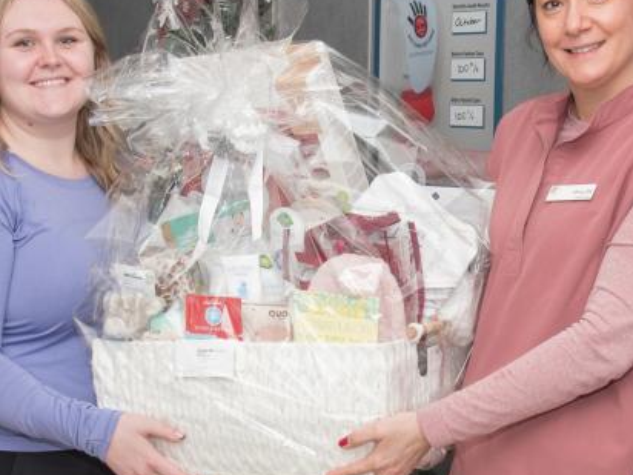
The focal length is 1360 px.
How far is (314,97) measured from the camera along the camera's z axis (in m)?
1.94

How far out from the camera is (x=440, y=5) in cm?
314

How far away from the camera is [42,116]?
1.96 meters

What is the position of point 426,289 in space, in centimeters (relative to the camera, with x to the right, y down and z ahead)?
(15, 7, 185)

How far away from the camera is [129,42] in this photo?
4272 millimetres

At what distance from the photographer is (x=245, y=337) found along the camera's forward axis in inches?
69.8

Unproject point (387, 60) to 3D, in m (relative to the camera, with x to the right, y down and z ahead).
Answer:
(0.17, -0.43, 3.29)

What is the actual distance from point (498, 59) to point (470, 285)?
3.99 ft

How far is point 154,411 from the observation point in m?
1.82

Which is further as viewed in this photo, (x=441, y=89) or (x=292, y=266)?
(x=441, y=89)

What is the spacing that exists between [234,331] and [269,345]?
59mm

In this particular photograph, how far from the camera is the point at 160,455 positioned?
5.95ft

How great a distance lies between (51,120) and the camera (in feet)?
6.49

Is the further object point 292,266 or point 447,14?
point 447,14

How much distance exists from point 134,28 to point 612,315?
2.79m

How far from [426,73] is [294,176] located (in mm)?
1336

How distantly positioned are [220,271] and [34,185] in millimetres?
331

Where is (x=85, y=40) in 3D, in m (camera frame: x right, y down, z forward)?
(-0.34, -0.29, 2.02)

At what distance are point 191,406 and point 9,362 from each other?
0.89 ft

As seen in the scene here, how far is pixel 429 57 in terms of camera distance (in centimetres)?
316

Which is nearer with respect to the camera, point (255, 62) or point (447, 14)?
point (255, 62)
